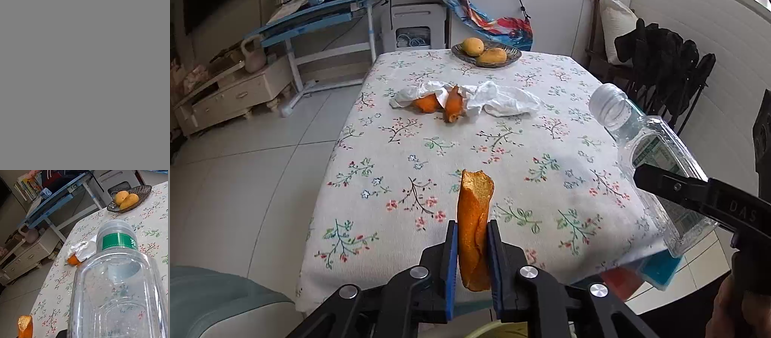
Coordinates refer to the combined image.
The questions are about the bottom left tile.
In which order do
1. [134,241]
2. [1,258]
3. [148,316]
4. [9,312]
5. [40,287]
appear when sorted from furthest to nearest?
1. [1,258]
2. [9,312]
3. [40,287]
4. [134,241]
5. [148,316]

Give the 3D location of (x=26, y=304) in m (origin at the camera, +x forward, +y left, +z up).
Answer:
(1.550, 0.625, -0.490)

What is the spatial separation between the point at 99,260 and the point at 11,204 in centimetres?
220.4

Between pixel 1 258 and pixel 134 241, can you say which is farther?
pixel 1 258

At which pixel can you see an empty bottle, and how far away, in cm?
(122,323), 7.4 cm

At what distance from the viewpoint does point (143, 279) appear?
0.09 metres

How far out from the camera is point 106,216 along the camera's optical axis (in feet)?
1.58

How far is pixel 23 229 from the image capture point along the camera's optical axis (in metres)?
1.75

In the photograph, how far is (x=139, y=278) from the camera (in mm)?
91

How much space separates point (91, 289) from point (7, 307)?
2289mm

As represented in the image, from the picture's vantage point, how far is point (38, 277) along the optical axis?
182.0cm

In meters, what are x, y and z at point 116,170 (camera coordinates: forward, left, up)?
(1.139, -0.214, 0.676)

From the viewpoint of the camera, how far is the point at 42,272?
1836 millimetres

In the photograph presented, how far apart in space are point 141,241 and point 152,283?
205 millimetres

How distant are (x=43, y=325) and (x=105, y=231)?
0.749 ft

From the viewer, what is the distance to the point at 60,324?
0.25 meters

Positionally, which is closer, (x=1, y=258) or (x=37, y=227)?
(x=37, y=227)

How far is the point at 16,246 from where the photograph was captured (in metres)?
1.88
